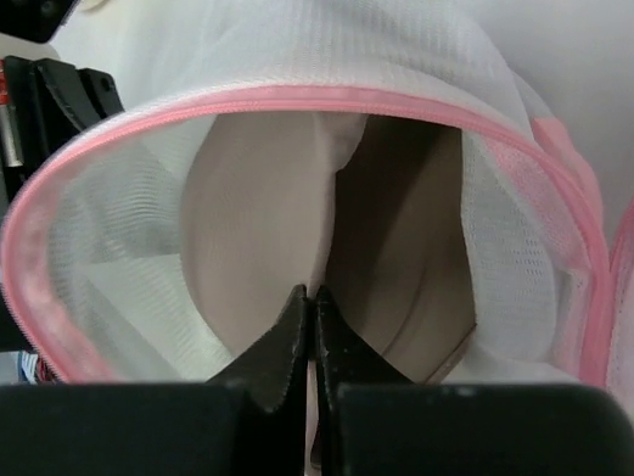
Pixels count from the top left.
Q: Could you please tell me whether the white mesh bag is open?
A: Yes, the white mesh bag is open.
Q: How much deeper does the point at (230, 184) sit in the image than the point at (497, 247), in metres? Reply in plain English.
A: Estimated 0.024m.
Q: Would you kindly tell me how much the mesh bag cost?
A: I'm sorry, but I can't tell the price of the bag from the photo.
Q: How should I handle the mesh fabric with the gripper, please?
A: Please grip the mesh gently and avoid pulling hard, so that it doesn't snag or tear.
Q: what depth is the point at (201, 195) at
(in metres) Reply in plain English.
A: The depth is 0.170m.
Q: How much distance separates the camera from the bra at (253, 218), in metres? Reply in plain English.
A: Approximately 0.160m.
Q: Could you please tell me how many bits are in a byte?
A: Eight bits
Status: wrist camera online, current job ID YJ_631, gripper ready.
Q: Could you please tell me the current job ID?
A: YJ_631
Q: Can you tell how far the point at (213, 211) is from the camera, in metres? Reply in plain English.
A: 0.168m, roughly.
